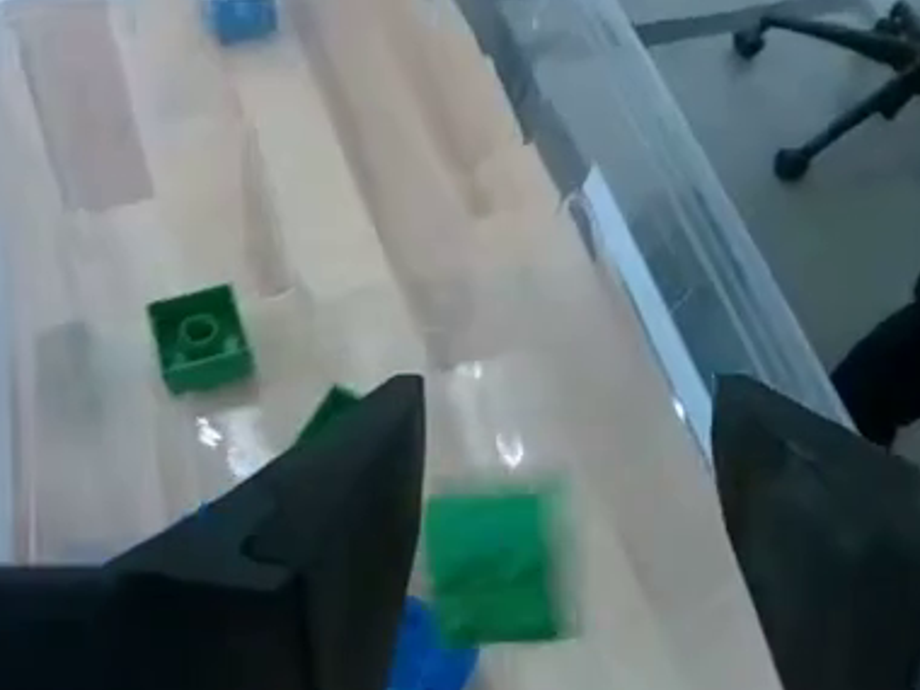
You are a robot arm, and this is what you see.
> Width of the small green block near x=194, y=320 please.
Around 3.1 cm, I'd say.
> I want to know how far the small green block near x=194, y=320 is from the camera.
I'd estimate 29.4 cm.
